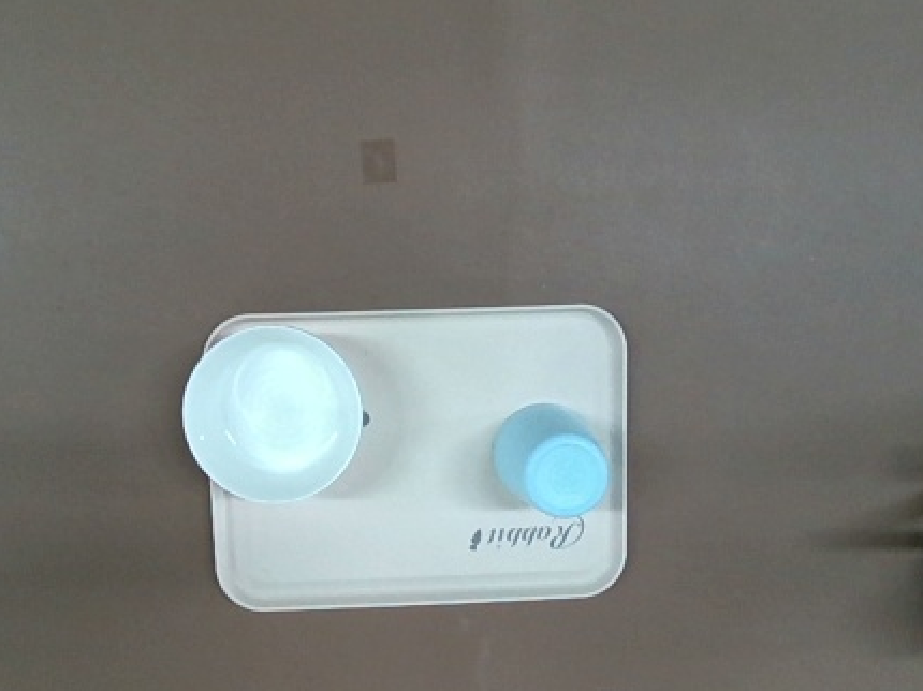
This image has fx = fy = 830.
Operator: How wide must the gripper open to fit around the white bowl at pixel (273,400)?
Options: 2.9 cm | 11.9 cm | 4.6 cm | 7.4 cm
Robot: 11.9 cm
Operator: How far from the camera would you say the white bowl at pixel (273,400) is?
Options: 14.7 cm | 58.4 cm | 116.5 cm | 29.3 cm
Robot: 58.4 cm
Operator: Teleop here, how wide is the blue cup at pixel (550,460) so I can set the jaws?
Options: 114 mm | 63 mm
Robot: 63 mm
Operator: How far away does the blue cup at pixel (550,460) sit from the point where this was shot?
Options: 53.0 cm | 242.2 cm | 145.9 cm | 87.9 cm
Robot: 53.0 cm
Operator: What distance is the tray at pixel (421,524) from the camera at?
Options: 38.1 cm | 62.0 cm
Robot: 62.0 cm
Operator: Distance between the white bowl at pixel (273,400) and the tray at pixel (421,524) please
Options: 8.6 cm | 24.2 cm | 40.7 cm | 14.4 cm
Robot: 14.4 cm
